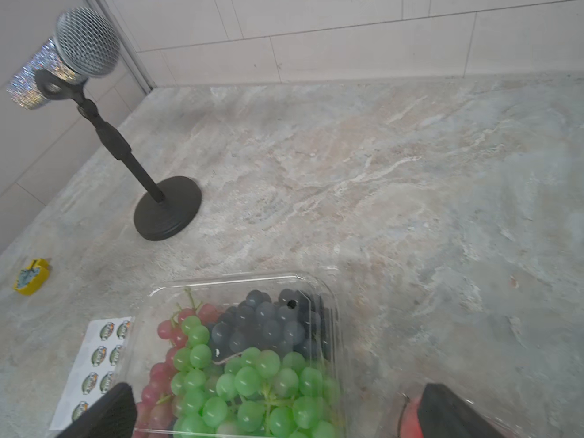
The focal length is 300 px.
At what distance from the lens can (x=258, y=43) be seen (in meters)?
0.585

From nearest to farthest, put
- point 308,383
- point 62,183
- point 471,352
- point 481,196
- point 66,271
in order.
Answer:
point 308,383
point 471,352
point 481,196
point 66,271
point 62,183

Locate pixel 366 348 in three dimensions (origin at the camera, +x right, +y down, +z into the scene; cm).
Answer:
(7.1, 11.7, 28.9)

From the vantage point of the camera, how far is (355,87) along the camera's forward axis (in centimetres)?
53.2

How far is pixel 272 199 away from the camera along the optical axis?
0.432m

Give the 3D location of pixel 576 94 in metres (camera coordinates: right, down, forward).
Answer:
(0.358, -0.146, 0.401)

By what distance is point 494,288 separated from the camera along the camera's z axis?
0.964 ft

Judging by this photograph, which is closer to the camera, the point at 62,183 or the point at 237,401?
the point at 237,401

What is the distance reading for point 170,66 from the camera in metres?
0.710

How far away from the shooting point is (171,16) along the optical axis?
2.014ft

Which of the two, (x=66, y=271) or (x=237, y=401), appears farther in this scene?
(x=66, y=271)

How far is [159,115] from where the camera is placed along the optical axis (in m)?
0.671

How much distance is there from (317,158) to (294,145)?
0.053 m

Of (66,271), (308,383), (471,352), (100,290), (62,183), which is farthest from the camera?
(62,183)

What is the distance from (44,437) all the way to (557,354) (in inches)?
20.41

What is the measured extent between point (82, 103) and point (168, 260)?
0.208 m

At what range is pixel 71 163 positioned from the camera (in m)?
0.666

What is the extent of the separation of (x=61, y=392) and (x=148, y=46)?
0.675m

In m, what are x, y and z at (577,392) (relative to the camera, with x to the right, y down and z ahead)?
(0.219, 0.124, 0.237)

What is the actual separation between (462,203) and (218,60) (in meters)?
0.552

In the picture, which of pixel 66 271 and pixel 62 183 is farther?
pixel 62 183

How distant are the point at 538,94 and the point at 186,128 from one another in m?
0.577

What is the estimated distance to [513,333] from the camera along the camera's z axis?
0.269 meters
